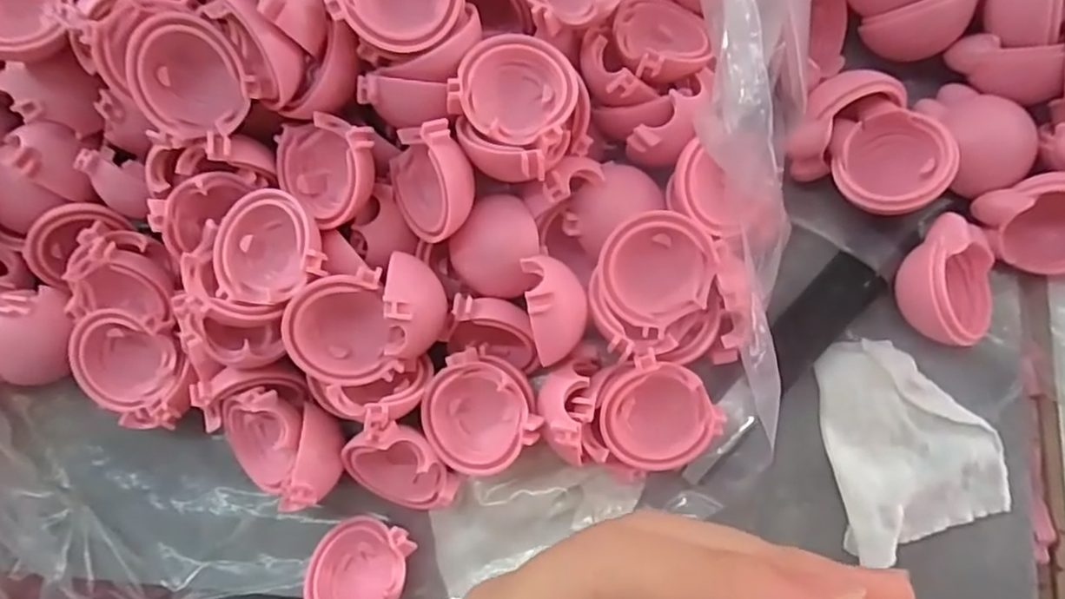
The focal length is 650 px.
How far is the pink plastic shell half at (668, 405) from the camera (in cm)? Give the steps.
Edge pixels: (598, 417), (724, 417)
True span ≈ 3.4 cm
Apparent span = 724 − 598 = 126 px
Depth = focal length × true span / apparent span = 650 × 3.4 / 126 = 17.5 cm
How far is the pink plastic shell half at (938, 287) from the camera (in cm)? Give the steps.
Edge pixels: (948, 212), (948, 345)
True span ≈ 3.6 cm
Apparent span = 345 − 212 = 133 px
Depth = focal length × true span / apparent span = 650 × 3.6 / 133 = 17.6 cm
